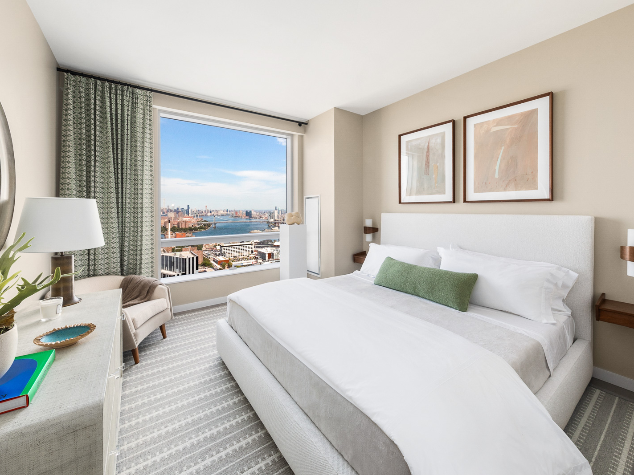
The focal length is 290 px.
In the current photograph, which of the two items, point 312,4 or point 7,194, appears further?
point 312,4

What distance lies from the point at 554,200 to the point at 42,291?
424cm

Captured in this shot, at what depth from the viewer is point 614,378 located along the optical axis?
6.59 feet

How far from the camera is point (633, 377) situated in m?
1.93

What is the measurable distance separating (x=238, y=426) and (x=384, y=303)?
125 cm

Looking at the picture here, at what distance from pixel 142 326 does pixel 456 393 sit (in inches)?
99.1

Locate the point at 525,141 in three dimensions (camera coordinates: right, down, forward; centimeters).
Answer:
(180, -82, 237)

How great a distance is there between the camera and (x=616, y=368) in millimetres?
2008

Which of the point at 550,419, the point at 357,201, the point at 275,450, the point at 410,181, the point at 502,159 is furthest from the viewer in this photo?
the point at 357,201

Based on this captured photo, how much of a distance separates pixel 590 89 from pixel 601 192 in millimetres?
780

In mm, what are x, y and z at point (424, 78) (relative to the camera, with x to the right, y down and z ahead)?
(1132, -1658, 2923)

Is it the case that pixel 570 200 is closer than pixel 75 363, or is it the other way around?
pixel 75 363

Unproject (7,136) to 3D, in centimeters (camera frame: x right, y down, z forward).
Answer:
(-168, -56, 164)

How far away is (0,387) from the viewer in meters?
0.92

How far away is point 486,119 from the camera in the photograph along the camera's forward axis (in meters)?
2.63

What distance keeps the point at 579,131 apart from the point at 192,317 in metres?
4.16

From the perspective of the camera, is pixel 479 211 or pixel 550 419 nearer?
pixel 550 419

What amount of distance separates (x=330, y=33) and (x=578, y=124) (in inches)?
80.6

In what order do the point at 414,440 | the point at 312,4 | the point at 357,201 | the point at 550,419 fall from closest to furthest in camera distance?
the point at 414,440, the point at 550,419, the point at 312,4, the point at 357,201

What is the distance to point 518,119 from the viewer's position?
240 cm

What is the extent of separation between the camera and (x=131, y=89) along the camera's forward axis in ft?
10.3

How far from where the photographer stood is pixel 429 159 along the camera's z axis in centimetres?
316

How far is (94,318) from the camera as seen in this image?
5.23ft
